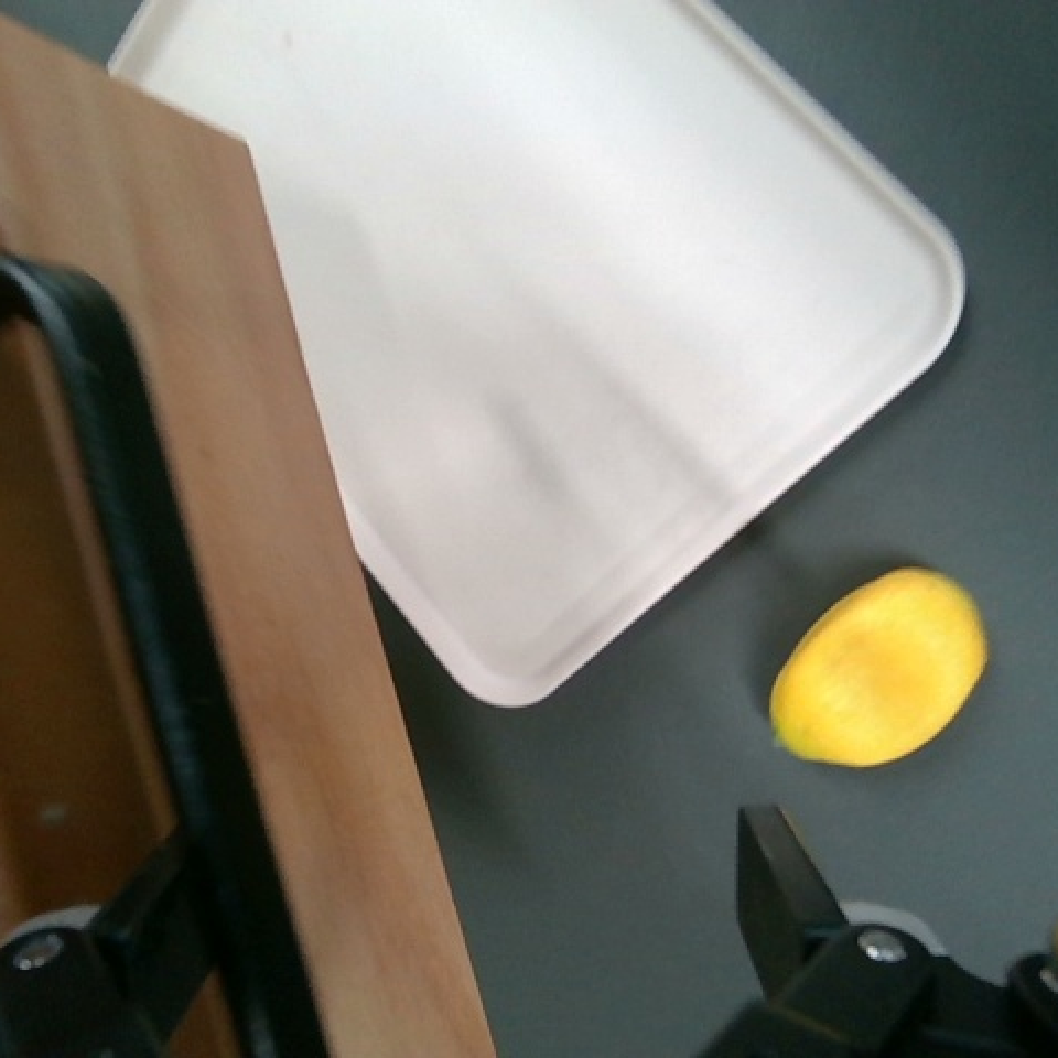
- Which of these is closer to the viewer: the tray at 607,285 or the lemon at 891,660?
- Looks like the lemon.
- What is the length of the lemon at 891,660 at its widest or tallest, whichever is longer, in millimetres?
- About 84 mm.
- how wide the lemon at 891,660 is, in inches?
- The lemon at 891,660: about 2.2 in.
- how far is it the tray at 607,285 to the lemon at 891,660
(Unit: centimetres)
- I get 18.5 cm.
